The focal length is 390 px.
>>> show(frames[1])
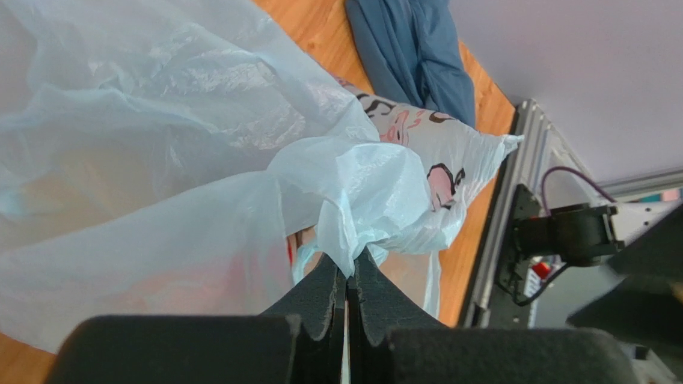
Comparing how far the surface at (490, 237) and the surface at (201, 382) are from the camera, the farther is the surface at (490, 237).
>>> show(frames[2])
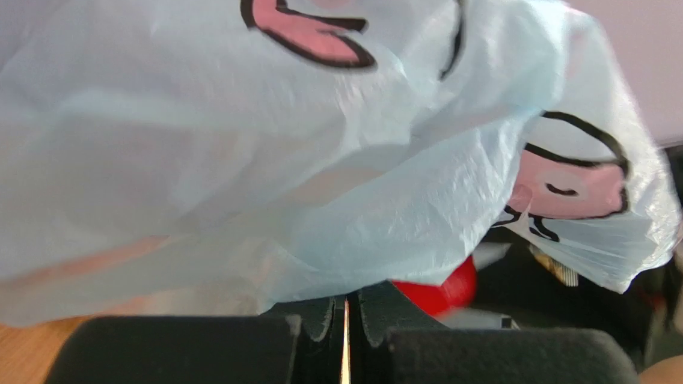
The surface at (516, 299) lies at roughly 0.26 m from the camera.
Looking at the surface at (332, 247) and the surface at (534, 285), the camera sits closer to the surface at (332, 247).
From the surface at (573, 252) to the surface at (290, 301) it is 0.16 m.
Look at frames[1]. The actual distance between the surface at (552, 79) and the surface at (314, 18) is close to 0.49 m.
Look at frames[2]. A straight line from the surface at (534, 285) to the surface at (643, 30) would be 0.60 m long.
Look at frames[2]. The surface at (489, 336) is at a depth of 0.03 m.
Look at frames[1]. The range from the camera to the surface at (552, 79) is 0.72 m.
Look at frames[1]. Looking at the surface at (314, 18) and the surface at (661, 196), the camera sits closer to the surface at (314, 18).
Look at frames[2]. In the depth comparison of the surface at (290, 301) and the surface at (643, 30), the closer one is the surface at (290, 301).
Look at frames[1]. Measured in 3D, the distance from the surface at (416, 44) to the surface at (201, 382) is 0.54 m.
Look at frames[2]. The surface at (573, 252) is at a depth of 0.18 m.
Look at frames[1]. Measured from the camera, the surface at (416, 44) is 0.51 m away.
